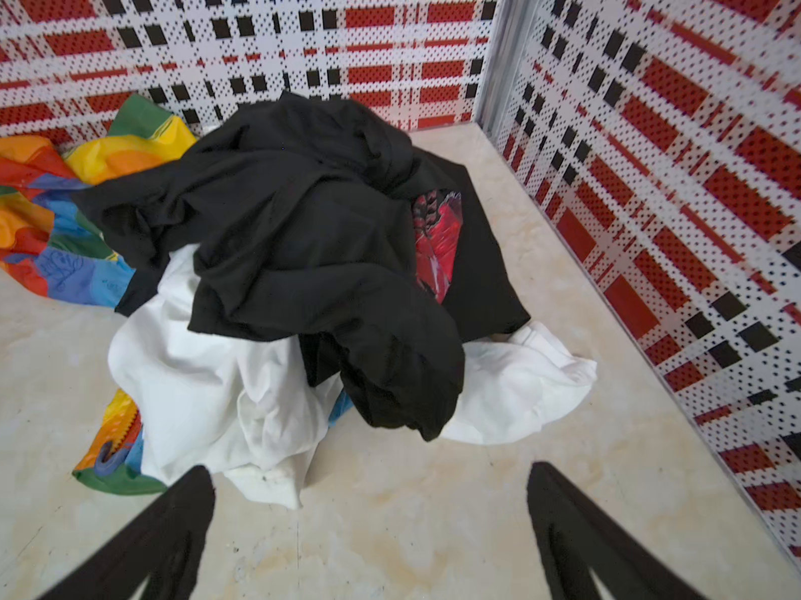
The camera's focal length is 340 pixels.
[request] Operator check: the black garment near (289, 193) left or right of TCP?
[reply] left
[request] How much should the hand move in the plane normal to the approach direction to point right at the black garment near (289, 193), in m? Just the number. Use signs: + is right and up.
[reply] -0.043, 0.051
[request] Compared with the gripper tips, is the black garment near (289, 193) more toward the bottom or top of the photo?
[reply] top
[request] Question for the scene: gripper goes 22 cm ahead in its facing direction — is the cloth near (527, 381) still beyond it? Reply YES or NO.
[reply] NO
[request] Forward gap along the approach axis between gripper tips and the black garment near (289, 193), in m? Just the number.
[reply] 0.125
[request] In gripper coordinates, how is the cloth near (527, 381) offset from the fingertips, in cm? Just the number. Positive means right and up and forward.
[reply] 12.4, -9.1, 14.8
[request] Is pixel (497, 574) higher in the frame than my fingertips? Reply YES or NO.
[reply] NO
